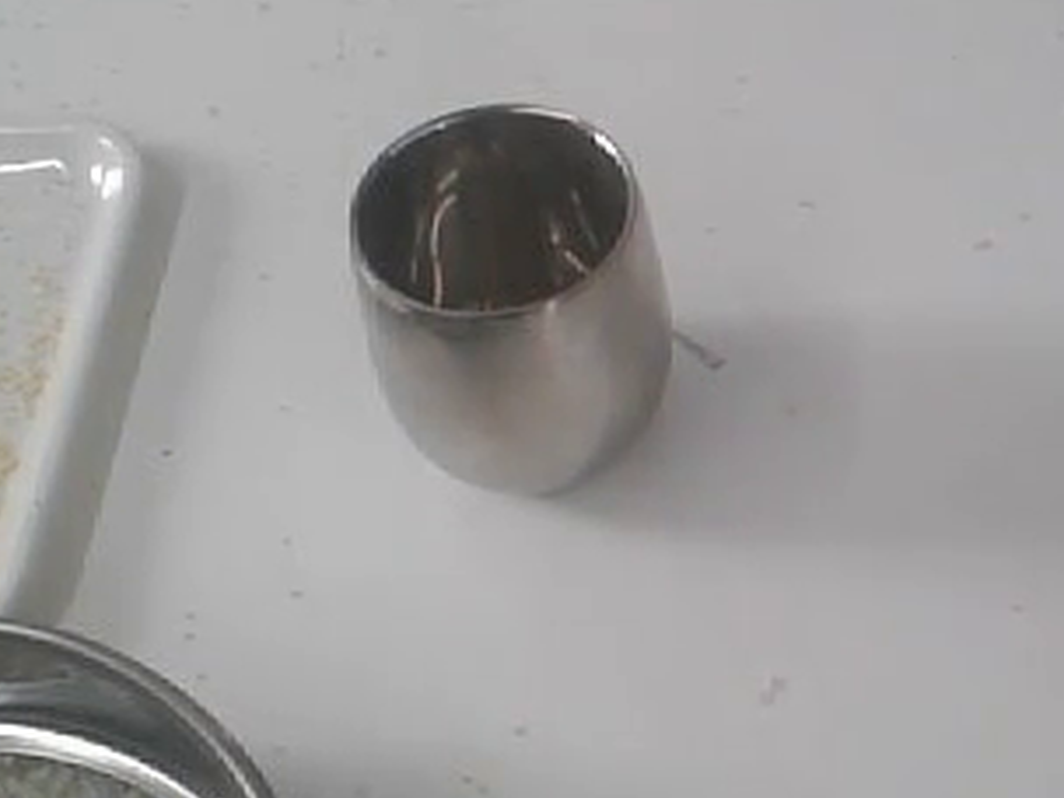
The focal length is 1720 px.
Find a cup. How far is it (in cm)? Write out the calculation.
Location: (502, 246)
Edges: (476, 111), (552, 492)
Size in the image = sqrt((552 - 476)^2 + (492 - 111)^2) = 389 px
Physical size: about 9.4 cm
Distance = focal length * physical size / size in the image = 1720 * 9.4 / 389 = 41.6 cm
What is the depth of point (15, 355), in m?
0.485
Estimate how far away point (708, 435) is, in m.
0.456
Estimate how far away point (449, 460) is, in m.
0.438
